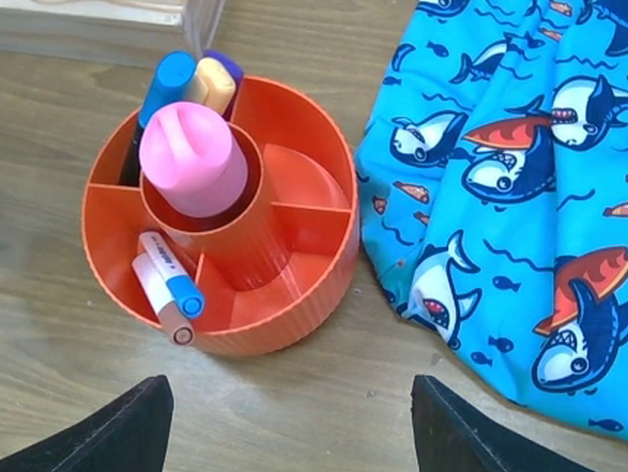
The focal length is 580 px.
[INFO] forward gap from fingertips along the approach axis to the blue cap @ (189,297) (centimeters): 10.1
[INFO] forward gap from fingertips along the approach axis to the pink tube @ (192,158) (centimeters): 12.2
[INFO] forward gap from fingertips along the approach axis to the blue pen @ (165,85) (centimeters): 16.4
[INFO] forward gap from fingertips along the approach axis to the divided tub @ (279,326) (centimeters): 10.7
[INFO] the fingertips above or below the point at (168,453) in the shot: above
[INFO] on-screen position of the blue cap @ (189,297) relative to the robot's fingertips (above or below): above
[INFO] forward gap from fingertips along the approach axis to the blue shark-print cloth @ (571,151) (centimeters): 20.2
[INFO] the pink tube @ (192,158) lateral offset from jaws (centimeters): 4.3 to the left
